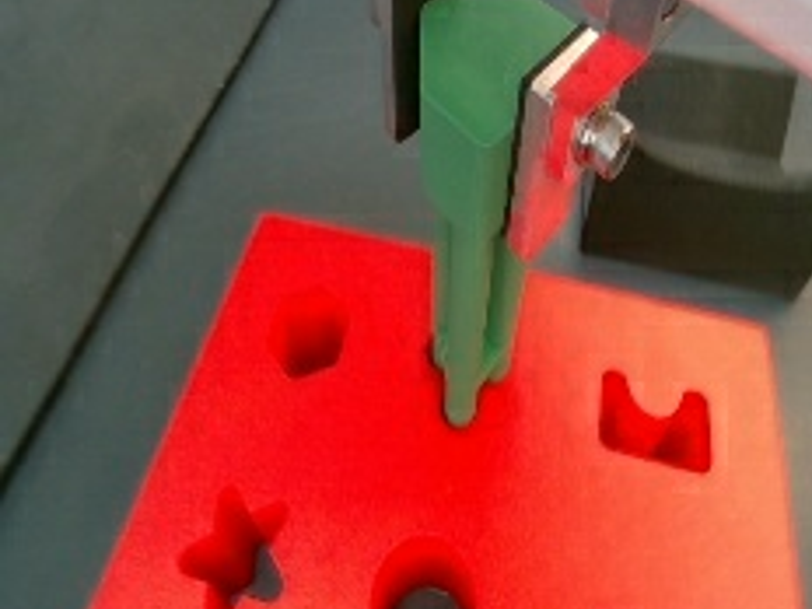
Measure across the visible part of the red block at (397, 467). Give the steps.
Actual size ≈ 23.1 cm
Edge pixels: (155, 467), (782, 467)
Size in the image = 782 − 155 = 627 px
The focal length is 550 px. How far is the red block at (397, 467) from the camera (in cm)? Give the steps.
Depth = focal length × actual size ÷ size in the image = 550 × 23.1 ÷ 627 = 20.3 cm
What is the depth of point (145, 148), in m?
0.325
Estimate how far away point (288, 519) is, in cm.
19.3
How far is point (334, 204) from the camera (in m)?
0.329
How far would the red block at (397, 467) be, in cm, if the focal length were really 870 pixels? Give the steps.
Depth = focal length × actual size ÷ size in the image = 870 × 23.1 ÷ 627 = 32.1 cm
